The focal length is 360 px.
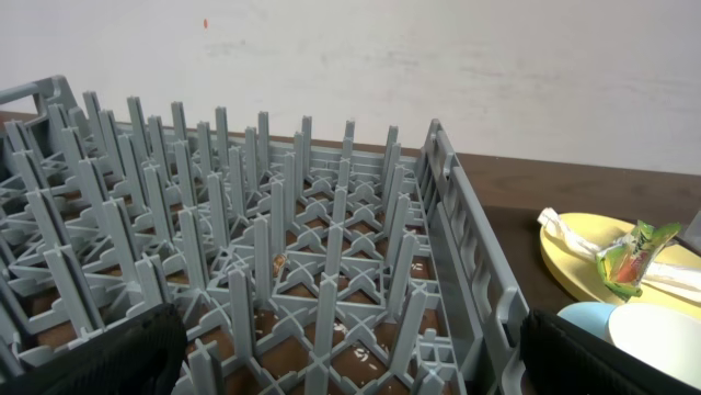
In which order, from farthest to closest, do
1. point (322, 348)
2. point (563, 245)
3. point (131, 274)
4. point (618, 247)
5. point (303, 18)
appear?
point (303, 18) → point (563, 245) → point (618, 247) → point (131, 274) → point (322, 348)

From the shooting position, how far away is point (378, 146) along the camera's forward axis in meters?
0.606

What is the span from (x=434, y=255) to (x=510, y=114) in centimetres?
36.3

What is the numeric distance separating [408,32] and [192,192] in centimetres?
37.8

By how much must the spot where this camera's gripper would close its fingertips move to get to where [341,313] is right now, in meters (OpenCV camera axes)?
(-0.008, 0.057, 0.187)

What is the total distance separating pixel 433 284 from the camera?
12.73 inches

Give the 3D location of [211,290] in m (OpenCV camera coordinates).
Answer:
(-0.115, 0.075, 0.288)

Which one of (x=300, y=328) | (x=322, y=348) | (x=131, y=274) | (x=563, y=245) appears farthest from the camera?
(x=563, y=245)

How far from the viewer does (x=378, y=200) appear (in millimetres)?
436

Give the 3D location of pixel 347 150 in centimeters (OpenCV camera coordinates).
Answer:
(-0.6, -5.3, 40.3)

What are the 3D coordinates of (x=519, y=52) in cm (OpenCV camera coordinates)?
(25.6, -22.4, 54.4)

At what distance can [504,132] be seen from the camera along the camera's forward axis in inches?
24.05

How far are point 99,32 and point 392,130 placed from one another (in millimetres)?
452

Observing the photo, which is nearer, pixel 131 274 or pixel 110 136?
pixel 131 274

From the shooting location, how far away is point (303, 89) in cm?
56.4

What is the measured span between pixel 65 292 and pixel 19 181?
11.04 inches

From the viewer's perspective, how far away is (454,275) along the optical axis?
0.943ft

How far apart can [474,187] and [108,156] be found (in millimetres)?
477

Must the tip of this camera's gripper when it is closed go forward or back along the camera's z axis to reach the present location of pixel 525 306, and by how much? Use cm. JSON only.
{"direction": "forward", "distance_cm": 10.1}

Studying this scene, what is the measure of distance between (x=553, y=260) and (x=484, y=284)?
6.26 inches

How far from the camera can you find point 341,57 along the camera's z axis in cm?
54.1

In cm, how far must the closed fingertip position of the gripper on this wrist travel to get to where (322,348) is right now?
15.4

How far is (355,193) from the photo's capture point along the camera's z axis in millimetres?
439

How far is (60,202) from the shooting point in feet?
1.232

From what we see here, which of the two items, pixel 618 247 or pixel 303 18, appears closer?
pixel 618 247

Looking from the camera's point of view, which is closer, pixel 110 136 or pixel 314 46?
pixel 110 136

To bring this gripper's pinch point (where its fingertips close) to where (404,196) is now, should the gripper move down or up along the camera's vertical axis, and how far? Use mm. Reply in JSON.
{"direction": "up", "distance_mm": 35}
